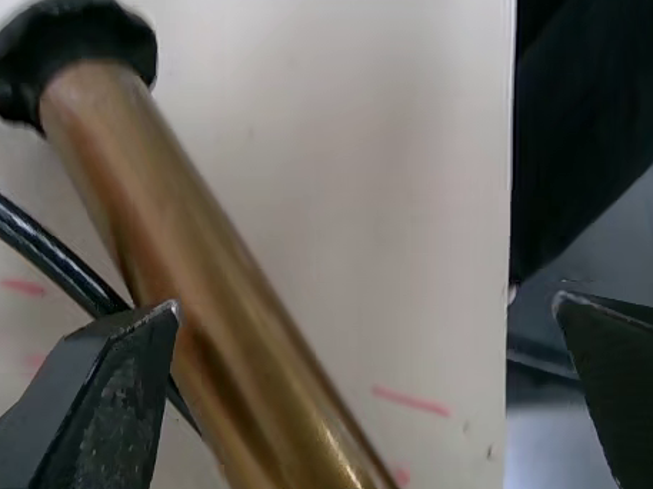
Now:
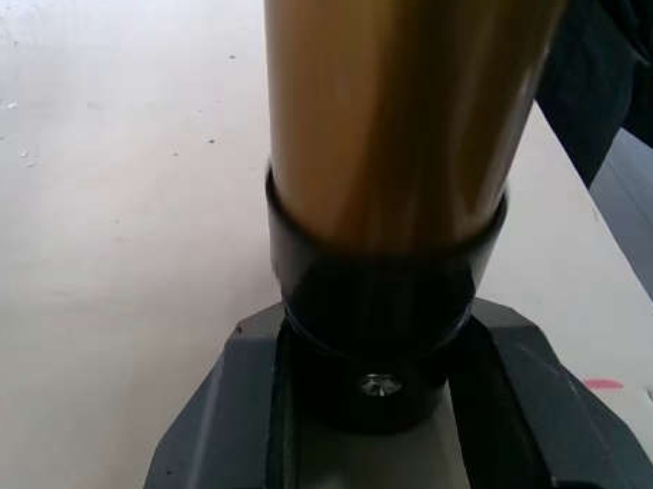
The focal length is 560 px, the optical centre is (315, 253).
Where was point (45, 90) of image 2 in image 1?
hidden
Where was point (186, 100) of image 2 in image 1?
[226, 125]
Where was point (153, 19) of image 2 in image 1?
[224, 37]
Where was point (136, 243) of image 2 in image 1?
hidden
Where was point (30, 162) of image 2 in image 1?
hidden
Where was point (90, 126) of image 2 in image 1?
hidden
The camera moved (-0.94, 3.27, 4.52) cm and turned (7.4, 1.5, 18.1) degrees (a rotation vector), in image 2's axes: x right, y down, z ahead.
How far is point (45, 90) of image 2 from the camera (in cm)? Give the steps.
Match in image 1: hidden, so can't triangulate
Estimated depth ≈ 14.2 cm
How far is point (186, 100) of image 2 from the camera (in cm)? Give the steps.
Match in image 1: (226, 125)
Lens distortion: small
Corrected for the turn = (226, 125) rotated by (-7.4, -1.5, -18.1) degrees = (189, 233)
Disparity in y = 233 − 100 = 133 px
Pixels from centre = 233 − 253 = -20 px
Depth = (focal length × move down − pixels from centre × move ahead) / disparity = (560 × 3.27 − (-20) × 4.52) / 133 = (1831.2 − (-90.4)) / 133 = 1921.6 / 133 = 14.4 cm
